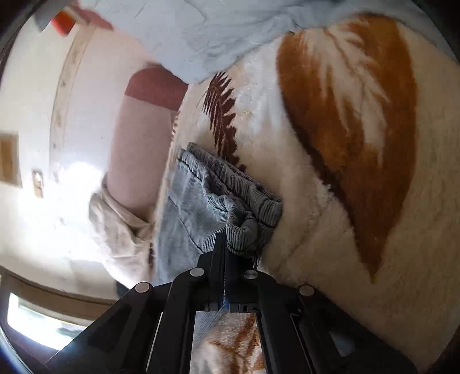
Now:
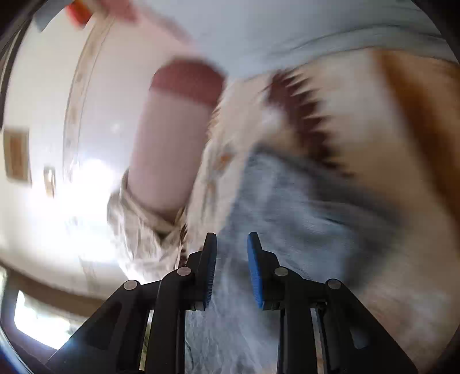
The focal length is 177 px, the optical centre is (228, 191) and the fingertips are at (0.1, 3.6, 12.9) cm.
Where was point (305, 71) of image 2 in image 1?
[232, 70]
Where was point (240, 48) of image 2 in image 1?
[183, 55]
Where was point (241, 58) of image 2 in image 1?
[187, 64]
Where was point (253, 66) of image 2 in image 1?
[198, 70]
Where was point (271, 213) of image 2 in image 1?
[187, 203]
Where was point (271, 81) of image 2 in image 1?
[210, 83]
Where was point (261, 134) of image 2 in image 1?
[196, 135]
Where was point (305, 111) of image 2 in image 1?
[225, 109]
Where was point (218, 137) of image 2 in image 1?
[176, 139]
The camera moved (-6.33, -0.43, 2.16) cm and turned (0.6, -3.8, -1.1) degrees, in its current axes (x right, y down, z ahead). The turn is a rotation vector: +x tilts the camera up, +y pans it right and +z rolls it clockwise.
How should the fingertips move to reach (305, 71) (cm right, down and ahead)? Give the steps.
Same point in image 1: (232, 70)
Lens distortion: too large to triangulate
Depth ≈ 14.1 cm
Right of the camera ≈ 8.2 cm
Down from the camera ≈ -12.7 cm
Offset = (right, down, depth) − fingertips = (8.2, -12.7, 14.1) − (0.1, 3.6, 12.9) = (8.1, -16.3, 1.2) cm
Between the fingers? no
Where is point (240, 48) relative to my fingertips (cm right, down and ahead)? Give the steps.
Same point in image 1: (183, 55)
Lens distortion: too large to triangulate
Depth ≈ 18.0 cm
Right of the camera ≈ 1.6 cm
Down from the camera ≈ -19.4 cm
Offset = (right, down, depth) − fingertips = (1.6, -19.4, 18.0) − (0.1, 3.6, 12.9) = (1.5, -23.0, 5.1) cm
Between the fingers? no
